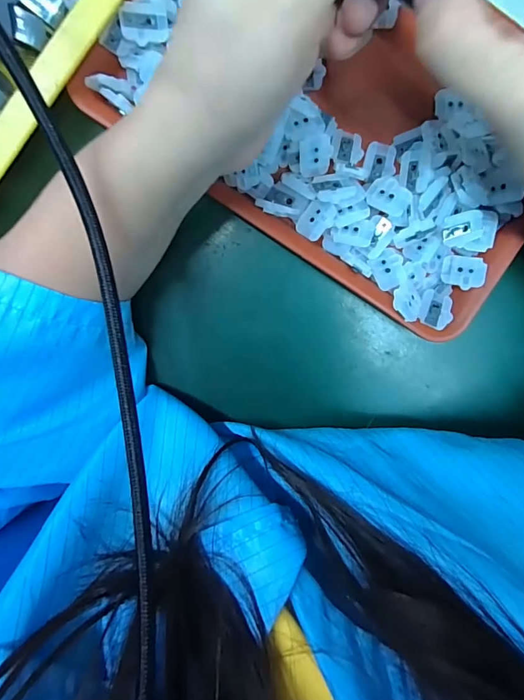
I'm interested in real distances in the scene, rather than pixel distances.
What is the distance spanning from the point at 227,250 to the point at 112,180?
0.324 feet

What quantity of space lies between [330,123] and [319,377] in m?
0.150

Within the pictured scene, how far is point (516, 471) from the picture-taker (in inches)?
7.75

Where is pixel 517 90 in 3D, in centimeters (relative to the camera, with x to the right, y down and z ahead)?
(7.6, -7.7, 10.5)

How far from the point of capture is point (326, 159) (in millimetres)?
194

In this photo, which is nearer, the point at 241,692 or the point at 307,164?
the point at 241,692

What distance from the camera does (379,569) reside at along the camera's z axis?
6.60 inches

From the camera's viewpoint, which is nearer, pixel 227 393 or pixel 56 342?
pixel 56 342

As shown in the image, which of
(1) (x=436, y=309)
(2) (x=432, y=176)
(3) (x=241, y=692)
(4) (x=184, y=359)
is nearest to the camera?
(3) (x=241, y=692)

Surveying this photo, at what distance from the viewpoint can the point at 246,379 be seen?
24.7cm

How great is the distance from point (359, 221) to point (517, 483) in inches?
5.75

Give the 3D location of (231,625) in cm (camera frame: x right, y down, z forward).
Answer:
(-1.1, 10.1, 17.0)

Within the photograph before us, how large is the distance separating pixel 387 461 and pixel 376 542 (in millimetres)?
43

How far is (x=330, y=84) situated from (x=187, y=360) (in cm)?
17.2

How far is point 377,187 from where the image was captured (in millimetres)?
192

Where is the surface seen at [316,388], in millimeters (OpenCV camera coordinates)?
(35, 22, 258)

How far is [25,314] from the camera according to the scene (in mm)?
165

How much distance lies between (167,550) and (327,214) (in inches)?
6.47

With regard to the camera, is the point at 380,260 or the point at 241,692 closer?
the point at 241,692

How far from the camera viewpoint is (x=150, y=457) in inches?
7.80

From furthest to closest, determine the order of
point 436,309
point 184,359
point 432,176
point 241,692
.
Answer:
point 184,359 > point 436,309 > point 432,176 > point 241,692

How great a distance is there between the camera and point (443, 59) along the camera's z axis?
0.356ft

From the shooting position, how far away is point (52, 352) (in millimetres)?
178
